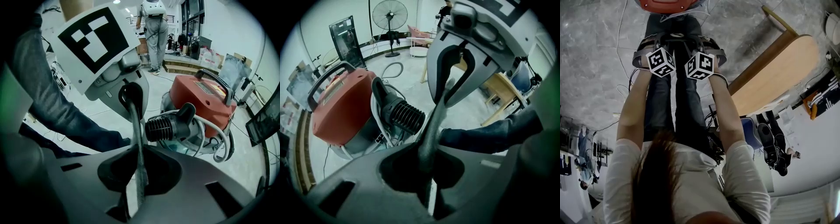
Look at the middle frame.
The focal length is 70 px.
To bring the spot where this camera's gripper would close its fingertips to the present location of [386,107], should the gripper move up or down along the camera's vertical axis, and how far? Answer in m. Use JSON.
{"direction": "up", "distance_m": 0.058}

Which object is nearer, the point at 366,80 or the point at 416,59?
the point at 366,80

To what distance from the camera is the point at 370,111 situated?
0.359 ft

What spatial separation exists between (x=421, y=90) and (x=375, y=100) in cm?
67.1

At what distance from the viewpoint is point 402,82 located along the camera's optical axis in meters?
0.797

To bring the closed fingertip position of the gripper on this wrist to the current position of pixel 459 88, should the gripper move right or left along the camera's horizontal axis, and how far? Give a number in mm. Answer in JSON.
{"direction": "right", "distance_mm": 49}

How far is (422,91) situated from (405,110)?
65.0 centimetres

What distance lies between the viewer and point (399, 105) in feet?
0.381

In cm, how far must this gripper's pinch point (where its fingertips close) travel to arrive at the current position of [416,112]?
5.2

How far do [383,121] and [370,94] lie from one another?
56mm

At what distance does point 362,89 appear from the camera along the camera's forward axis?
0.288ft

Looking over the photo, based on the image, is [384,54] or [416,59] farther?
[384,54]

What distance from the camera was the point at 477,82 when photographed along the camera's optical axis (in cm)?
6.8

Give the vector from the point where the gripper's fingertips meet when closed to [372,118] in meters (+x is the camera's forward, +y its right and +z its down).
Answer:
(0.004, -0.101, -0.036)

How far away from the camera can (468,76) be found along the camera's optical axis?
0.235ft

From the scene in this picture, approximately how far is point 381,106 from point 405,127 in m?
0.059

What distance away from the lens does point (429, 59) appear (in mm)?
85

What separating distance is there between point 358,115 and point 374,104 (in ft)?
0.125

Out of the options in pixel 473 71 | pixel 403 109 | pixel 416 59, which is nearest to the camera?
pixel 473 71

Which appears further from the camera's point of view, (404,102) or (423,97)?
(423,97)

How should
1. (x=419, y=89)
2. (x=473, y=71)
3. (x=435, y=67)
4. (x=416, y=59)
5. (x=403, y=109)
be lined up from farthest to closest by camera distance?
(x=416, y=59)
(x=419, y=89)
(x=403, y=109)
(x=435, y=67)
(x=473, y=71)

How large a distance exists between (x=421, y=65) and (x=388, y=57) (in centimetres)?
98.2

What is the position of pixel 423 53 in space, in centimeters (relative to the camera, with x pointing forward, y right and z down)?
(128.8, 8.9, -137.0)

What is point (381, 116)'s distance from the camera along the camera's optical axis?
4.49 inches

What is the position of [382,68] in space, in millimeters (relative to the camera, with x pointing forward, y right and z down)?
(998, -696, -771)

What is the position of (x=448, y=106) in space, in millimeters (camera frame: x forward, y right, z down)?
(106, 48, -7)

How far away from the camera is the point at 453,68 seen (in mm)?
1174
